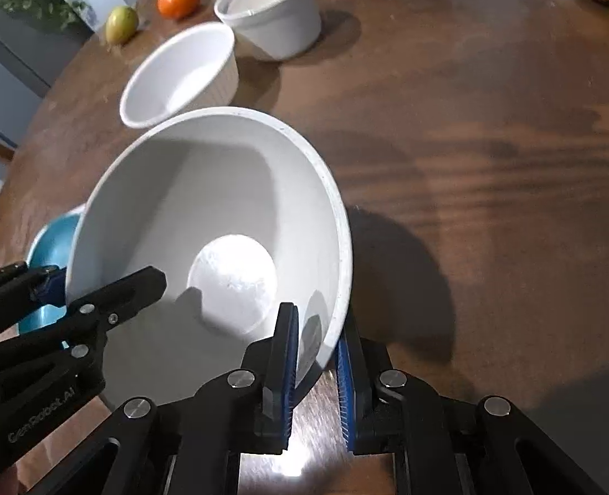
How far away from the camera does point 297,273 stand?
156mm

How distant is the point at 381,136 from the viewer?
20.8 centimetres

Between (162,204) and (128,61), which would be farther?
(128,61)

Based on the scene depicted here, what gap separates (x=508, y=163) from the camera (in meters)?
0.172

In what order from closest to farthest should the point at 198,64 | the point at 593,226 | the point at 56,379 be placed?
the point at 56,379, the point at 593,226, the point at 198,64

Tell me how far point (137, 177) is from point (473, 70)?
0.757ft

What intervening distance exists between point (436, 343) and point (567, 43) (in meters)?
0.259

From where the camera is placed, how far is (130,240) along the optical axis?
0.554 feet

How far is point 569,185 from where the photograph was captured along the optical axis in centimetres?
15.5

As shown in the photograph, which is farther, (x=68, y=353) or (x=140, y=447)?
(x=68, y=353)

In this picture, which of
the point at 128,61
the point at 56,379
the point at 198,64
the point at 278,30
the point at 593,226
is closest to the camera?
the point at 56,379

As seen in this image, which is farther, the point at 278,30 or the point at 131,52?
the point at 131,52

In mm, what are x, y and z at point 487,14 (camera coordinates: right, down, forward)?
(158, -199, 213)

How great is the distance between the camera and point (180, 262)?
182 millimetres

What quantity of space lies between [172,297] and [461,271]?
0.514 feet

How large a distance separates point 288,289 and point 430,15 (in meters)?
0.256

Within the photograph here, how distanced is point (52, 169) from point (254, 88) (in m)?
0.322

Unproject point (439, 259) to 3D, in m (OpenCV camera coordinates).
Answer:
(0.072, 0.007, 0.172)

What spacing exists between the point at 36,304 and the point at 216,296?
9.9 cm

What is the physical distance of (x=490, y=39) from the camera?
0.204 metres

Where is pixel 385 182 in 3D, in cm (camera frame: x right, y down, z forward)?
(4.8, -3.8, 19.6)

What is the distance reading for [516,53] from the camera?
7.57 inches

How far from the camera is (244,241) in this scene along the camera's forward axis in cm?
17.8
